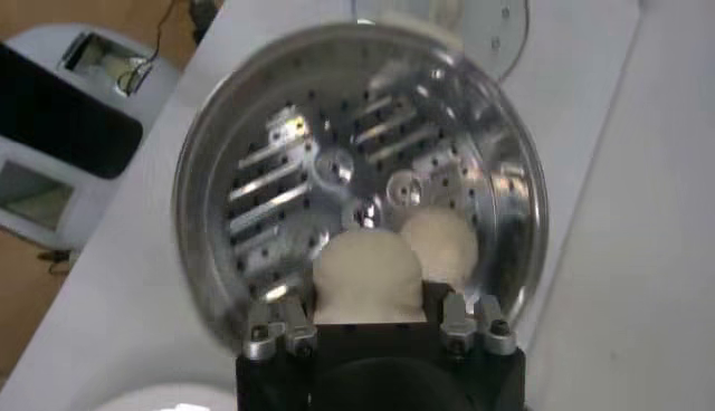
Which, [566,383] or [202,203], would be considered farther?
[566,383]

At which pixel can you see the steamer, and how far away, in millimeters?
(358, 179), 359 millimeters

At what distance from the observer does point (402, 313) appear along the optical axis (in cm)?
22.4

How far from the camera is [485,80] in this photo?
0.307 meters

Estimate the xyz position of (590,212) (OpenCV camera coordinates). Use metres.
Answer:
(0.348, 0.004, 0.559)

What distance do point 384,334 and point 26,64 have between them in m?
0.935

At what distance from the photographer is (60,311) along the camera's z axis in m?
0.436

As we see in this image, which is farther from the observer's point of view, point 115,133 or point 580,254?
point 115,133

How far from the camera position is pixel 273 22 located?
1.705ft

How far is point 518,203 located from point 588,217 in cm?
30.9

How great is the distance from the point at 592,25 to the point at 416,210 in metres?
0.499

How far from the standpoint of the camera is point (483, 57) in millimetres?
555

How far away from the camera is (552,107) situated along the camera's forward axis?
56.8 cm

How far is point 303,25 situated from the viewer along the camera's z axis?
1.727 feet

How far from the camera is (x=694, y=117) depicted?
23.78 inches

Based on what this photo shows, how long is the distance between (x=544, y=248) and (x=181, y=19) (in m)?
1.456

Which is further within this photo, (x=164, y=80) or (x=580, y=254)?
(x=164, y=80)

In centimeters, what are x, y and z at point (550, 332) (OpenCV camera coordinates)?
(27.0, 17.5, 52.7)
